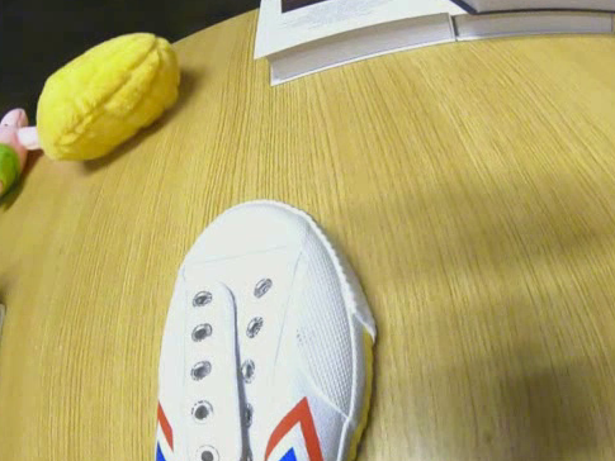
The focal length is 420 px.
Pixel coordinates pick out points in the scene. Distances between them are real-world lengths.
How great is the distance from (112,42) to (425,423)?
47.1cm

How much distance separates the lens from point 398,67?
0.312m

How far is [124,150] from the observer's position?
15.60 inches

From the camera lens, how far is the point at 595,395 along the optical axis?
12.8cm

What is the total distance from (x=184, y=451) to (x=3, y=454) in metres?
0.250

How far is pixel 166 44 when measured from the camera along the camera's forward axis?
375 millimetres

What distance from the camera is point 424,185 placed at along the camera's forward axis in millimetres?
226

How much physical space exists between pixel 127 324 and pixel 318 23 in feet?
1.107

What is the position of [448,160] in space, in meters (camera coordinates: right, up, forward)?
(0.080, 0.050, 0.232)

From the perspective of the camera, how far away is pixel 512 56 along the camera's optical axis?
28.3cm

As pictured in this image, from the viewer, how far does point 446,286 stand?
0.184 metres

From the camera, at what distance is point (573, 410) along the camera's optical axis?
0.128 meters

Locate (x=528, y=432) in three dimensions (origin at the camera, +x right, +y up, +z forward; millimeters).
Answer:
(89, -89, 131)

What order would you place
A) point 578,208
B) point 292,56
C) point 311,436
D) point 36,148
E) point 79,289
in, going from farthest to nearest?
point 36,148 → point 292,56 → point 79,289 → point 578,208 → point 311,436

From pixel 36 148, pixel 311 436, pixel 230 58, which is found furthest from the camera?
pixel 36 148

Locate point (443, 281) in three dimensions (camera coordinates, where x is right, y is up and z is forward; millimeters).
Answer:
(63, -26, 187)

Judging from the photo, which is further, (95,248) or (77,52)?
(77,52)

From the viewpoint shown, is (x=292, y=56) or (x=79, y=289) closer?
(x=79, y=289)

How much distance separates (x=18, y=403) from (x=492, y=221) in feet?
1.226

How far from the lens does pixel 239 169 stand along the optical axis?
0.967 feet

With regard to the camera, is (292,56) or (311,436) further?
(292,56)

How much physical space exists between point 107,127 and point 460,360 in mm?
368

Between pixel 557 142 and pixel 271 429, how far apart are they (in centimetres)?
23.4
